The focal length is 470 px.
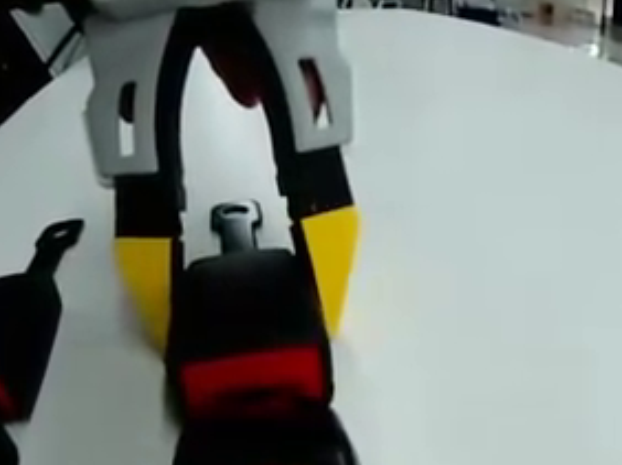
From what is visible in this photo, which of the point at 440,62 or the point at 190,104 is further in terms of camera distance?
the point at 440,62

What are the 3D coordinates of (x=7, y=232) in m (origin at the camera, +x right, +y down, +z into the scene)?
(-0.206, -0.005, 0.271)

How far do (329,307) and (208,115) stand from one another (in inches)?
13.12

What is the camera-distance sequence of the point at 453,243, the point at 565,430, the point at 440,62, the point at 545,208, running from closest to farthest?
the point at 565,430 < the point at 453,243 < the point at 545,208 < the point at 440,62

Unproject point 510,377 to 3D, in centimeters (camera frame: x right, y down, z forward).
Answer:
(7.7, 5.3, 15.9)

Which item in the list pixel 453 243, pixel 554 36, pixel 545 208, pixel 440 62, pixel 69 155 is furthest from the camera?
pixel 554 36

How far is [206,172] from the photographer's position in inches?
12.79

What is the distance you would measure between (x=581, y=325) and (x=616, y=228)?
11.3cm

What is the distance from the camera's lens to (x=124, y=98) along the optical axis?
15.3 cm

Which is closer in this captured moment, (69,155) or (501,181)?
(501,181)

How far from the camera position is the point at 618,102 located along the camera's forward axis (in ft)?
1.785

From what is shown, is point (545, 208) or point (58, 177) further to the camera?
point (58, 177)

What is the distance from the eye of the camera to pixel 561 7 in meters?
4.753

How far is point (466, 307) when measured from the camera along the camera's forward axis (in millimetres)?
194

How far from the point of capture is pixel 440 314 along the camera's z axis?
0.625 feet

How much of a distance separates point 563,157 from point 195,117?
34.4 cm

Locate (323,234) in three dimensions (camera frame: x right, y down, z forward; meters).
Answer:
(0.004, 0.001, 0.167)

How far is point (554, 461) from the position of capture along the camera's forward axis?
0.413 ft

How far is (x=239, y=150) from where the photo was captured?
360 millimetres

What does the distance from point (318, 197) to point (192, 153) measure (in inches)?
8.81

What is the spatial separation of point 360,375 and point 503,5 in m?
6.233

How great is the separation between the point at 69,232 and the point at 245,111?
0.808 ft

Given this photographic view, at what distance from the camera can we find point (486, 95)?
0.502 meters
